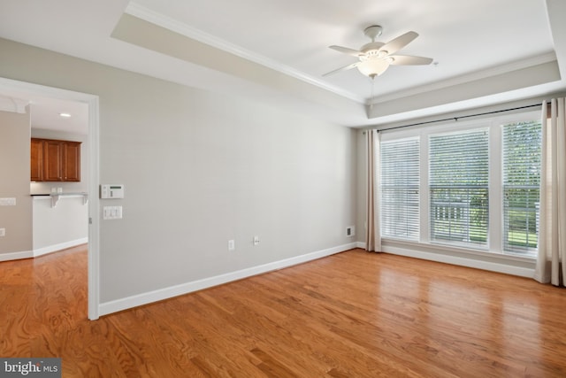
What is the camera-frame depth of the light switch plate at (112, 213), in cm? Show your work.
Edge pixels: (102, 212), (122, 212)
Actual size across the view ~ 20.3 cm
Apparent size = 122 - 102 = 20 px
Focal length ~ 290 px
Depth = focal length * actual size / apparent size = 290 * 20.3 / 20 = 294.4 cm
